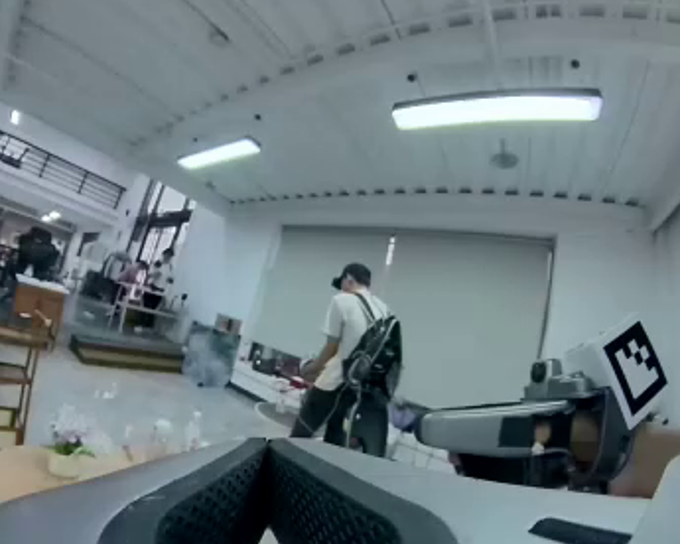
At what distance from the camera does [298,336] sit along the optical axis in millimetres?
3847

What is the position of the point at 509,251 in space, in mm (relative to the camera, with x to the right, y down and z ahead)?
(1820, -231, 3165)

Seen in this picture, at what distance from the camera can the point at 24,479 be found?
1.389 ft

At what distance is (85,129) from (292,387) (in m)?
4.20

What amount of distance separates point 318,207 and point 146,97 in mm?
2503

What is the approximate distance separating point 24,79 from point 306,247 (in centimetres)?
404.8

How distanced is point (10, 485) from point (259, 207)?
14.799 feet

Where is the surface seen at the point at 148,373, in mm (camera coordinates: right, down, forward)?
(-2340, 1283, 3081)

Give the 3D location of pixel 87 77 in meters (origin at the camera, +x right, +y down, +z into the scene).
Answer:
(-2.256, -1.961, 1.930)

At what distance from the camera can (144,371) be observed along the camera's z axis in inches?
120.92

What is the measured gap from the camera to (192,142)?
304.6 cm

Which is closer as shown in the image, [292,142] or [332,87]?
[332,87]

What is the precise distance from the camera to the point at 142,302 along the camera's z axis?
4072mm

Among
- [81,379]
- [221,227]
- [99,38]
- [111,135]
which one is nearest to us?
[99,38]

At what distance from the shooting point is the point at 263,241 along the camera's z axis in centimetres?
435.0

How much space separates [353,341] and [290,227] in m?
3.04

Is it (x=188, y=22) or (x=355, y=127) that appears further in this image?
(x=355, y=127)

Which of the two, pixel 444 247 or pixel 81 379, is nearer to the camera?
pixel 81 379

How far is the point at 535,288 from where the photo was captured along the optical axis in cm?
295.8

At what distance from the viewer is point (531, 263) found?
9.983 ft

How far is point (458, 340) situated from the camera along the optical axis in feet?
10.29

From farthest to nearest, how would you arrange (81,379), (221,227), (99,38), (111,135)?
(221,227) → (111,135) → (81,379) → (99,38)

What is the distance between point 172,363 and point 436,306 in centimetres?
347.6
